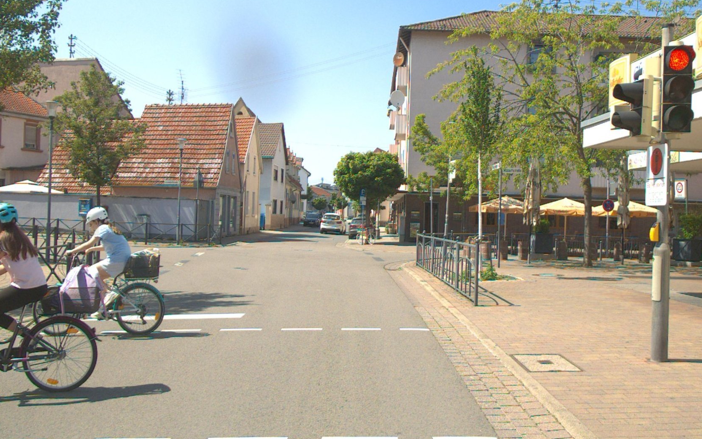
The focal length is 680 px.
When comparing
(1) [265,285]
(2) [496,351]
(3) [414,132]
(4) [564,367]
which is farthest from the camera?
(3) [414,132]

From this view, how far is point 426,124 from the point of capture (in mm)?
40683

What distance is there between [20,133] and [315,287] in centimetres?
3959

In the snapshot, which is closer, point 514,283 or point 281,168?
point 514,283

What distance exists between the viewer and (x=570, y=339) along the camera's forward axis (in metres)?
7.87

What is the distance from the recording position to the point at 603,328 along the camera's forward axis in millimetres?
8543

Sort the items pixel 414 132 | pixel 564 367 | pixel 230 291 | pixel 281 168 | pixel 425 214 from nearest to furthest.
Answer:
pixel 564 367, pixel 230 291, pixel 414 132, pixel 425 214, pixel 281 168

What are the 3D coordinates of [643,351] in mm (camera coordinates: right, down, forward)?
(3088, 1334, 7106)

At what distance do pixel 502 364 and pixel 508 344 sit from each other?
1.03 m

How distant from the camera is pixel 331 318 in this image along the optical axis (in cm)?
960

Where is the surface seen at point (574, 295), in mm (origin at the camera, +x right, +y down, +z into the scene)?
(3980, 1290, 12014)

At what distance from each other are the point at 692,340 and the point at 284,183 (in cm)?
5983

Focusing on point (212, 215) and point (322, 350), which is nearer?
point (322, 350)

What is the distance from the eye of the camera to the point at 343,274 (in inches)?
697

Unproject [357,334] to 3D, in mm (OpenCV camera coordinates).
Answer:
(79, 1333, 8307)

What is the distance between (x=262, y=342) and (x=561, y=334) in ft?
11.7

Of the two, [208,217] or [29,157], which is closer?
[208,217]

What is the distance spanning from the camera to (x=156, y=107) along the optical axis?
42.6 m

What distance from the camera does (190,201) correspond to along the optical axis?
1334 inches

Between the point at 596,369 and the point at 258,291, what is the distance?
852 cm

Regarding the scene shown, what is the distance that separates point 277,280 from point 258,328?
7.19 meters

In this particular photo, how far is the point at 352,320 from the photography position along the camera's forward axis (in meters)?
9.39

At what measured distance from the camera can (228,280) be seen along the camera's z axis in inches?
638
